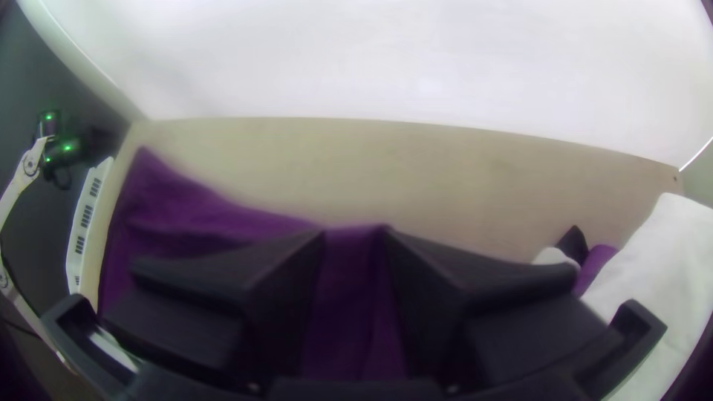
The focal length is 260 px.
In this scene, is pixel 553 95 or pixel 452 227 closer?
pixel 452 227

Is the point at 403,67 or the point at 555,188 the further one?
the point at 403,67

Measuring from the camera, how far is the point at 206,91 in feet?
1.68

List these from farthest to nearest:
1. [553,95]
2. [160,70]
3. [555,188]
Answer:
[160,70]
[553,95]
[555,188]

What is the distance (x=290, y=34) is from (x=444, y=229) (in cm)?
31.5

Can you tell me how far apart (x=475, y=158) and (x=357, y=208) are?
12.4 centimetres

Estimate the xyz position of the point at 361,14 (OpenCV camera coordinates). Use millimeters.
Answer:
(5, -181, 257)

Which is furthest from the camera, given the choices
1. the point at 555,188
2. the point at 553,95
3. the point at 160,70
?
the point at 160,70

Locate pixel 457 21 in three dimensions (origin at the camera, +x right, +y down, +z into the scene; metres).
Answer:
(0.109, -0.162, 0.230)

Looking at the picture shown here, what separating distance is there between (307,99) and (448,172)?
0.28 metres

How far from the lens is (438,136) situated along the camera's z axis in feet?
0.82

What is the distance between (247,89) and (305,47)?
0.19m

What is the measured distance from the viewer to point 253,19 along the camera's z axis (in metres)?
0.30

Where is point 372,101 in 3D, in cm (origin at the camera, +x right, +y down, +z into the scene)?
(2.3, -10.3, 37.4)

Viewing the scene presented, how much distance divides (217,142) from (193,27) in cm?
22.8

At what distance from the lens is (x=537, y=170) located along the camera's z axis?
20.3 cm

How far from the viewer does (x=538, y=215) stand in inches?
7.30

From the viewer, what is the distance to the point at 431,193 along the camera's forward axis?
0.23 meters

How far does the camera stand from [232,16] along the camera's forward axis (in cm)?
30.3

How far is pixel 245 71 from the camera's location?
0.41 metres

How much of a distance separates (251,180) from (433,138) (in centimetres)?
21.6

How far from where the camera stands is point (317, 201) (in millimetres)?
255
